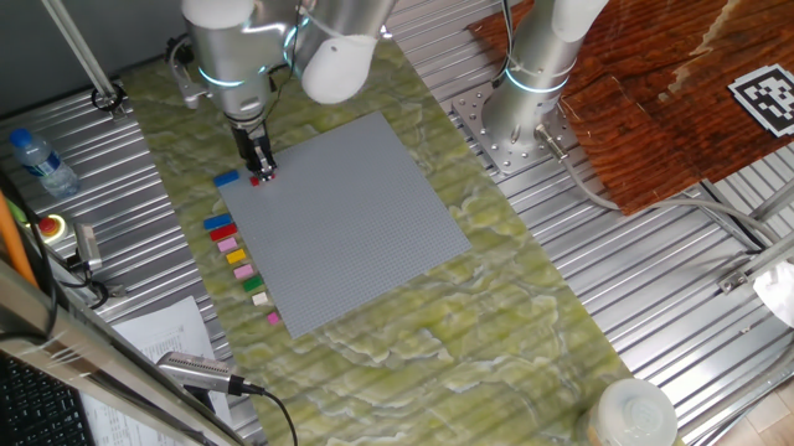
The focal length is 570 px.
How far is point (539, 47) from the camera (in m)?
0.99
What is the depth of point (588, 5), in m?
0.91
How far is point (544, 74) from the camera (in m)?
1.04
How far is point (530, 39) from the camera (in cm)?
99.7
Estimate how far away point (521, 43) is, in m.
1.02
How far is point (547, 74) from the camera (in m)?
1.04
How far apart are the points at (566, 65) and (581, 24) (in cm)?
10.0
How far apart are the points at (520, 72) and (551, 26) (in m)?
0.13
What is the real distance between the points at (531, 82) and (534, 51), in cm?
7.2
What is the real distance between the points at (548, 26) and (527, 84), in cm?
14.2
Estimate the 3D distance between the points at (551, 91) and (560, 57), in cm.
8.9
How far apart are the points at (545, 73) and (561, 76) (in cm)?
3.8
